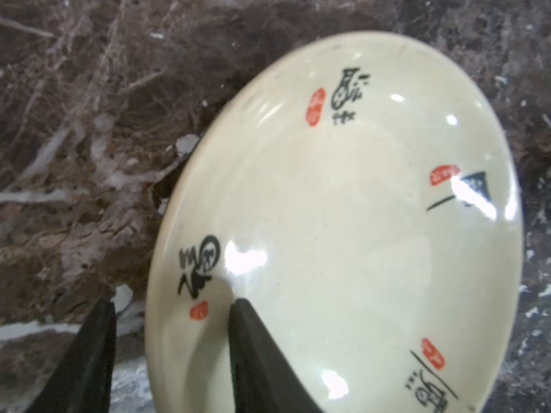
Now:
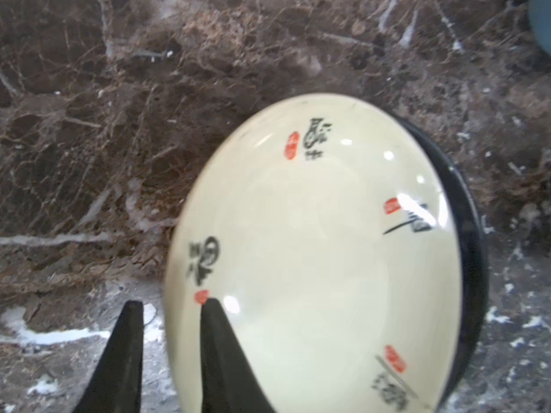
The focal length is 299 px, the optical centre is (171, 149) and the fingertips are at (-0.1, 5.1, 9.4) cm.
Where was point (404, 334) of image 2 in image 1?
[445, 326]
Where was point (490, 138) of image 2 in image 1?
[528, 85]
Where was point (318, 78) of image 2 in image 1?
out of view
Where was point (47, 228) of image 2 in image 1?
out of view
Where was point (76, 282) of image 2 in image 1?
[19, 260]
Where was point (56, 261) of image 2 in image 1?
out of view
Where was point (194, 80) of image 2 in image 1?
out of view
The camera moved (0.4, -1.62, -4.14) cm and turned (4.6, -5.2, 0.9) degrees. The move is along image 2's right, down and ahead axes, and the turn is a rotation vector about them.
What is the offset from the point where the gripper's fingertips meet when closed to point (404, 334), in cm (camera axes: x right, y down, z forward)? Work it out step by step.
In image 1: (445, 326)
Lens distortion: small
Without the rotation = (445, 326) rotated by (-4.6, 5.2, -0.9) degrees = (521, 375)
Shift in x = 521 - 404 = 117 px
Pixels from centre = 521 - 171 = 350 px
Depth = (focal length * move right - pixels from centre * move ahead) / shift = (299 * 0.4 - 350 * (-4.14)) / 117 = (119.6 - (-1449)) / 117 = 1568.6 / 117 = 13.4 cm
Right of the camera ~ 10.5 cm
Down from the camera ~ 7.8 cm
Offset = (right, down, depth) - fingertips = (10.5, 7.8, 13.4) - (-0.1, 5.1, 9.4) = (10.6, 2.7, 4.0) cm
Between the fingers? no
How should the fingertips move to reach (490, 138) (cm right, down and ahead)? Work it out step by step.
In image 1: (528, 85)
Lens distortion: small
Without the rotation = (528, 85) rotated by (-4.6, 5.2, -0.9) degrees = (594, 97)
Shift in x = 594 - 490 = 104 px
Pixels from centre = 594 - 171 = 423 px
Depth = (focal length * move right - pixels from centre * move ahead) / shift = (299 * 0.4 - 423 * (-4.14)) / 104 = (119.6 - (-1751.22)) / 104 = 1870.82 / 104 = 18.0 cm
Right of the camera = (x - centre x) * depth / focal length = (490 - 171) * 18.0 / 299 = 19.2 cm
Down from the camera = (y - centre y) * depth / focal length = (138 - 149) * 18.0 / 299 = -0.7 cm
Offset = (right, down, depth) - fingertips = (19.2, -0.7, 18.0) - (-0.1, 5.1, 9.4) = (19.3, -5.8, 8.6) cm
Between the fingers? no
